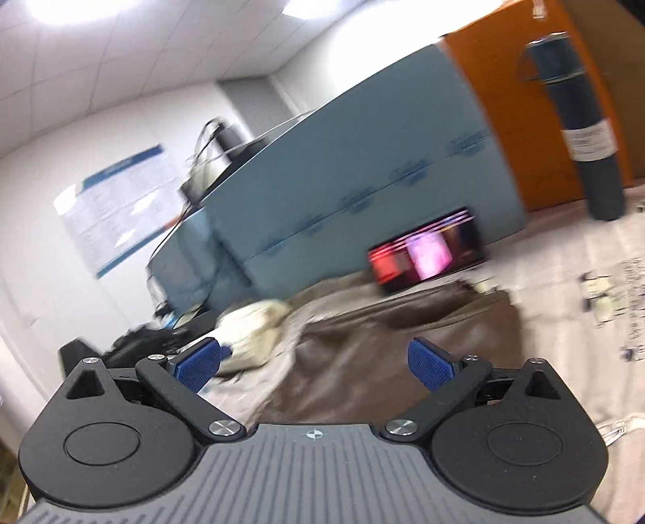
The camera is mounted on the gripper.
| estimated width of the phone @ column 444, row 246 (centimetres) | 7 |
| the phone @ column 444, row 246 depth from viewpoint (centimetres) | 36 |
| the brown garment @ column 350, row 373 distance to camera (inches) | 11 |
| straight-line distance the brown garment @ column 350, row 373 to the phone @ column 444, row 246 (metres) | 0.20 |
